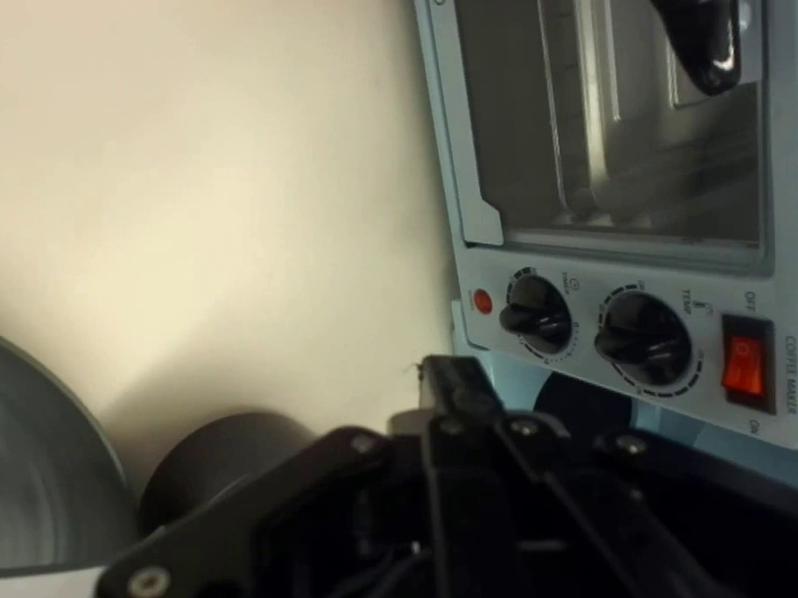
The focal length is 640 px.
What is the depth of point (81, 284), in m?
0.292
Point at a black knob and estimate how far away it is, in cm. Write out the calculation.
Position in the image: (534, 318)
Endpoints: (523, 338), (555, 288)
Apparent size = √((555 − 523)² + (338 − 288)²) = 59 px
Real size ≈ 2.8 cm
Depth = focal length × real size / apparent size = 640 × 2.8 / 59 = 30.4 cm
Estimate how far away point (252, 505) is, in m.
0.103
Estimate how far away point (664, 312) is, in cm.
24.0
